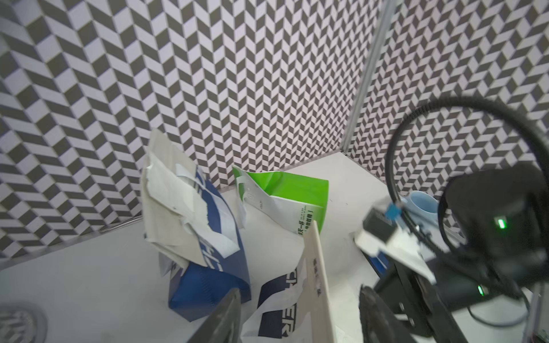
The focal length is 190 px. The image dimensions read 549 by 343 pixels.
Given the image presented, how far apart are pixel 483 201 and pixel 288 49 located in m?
0.508

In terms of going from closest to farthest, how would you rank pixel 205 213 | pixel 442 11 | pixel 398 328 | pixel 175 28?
1. pixel 398 328
2. pixel 205 213
3. pixel 175 28
4. pixel 442 11

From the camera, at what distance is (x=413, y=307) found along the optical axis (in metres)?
0.222

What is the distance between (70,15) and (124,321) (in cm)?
45.7

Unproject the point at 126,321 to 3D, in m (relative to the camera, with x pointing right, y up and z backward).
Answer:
(-0.289, -0.223, -0.334)

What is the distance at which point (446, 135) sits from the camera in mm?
597

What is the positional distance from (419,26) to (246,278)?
78.2 cm

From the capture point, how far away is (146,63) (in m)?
0.356

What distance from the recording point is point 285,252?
47.8cm

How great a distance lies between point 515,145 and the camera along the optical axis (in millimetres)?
490

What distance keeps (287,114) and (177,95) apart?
30.9 centimetres

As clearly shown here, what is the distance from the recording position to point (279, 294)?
0.267 metres

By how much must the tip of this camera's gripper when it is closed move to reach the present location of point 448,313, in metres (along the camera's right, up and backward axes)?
(0.160, -0.073, -0.101)

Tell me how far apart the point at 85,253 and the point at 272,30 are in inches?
24.56

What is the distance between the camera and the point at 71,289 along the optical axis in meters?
0.361

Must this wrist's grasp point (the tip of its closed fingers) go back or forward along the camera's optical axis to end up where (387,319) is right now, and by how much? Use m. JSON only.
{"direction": "back", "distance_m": 0.024}

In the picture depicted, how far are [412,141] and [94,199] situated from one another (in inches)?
35.99

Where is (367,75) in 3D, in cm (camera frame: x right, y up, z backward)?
(28.2, 38.0, -71.1)

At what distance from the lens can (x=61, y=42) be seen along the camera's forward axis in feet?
0.953

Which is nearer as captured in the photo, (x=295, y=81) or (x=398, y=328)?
(x=398, y=328)

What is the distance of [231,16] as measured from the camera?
1.280 ft

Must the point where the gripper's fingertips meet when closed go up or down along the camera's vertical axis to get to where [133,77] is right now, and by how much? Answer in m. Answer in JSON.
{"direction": "up", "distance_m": 0.237}

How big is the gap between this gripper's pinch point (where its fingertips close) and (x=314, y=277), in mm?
108

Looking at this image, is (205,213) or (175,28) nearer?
(205,213)

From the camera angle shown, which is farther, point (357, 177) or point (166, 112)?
point (357, 177)

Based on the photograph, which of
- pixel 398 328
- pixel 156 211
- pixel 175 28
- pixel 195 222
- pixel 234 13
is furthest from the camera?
pixel 234 13

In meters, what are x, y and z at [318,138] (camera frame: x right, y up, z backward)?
(0.109, 0.173, -0.769)
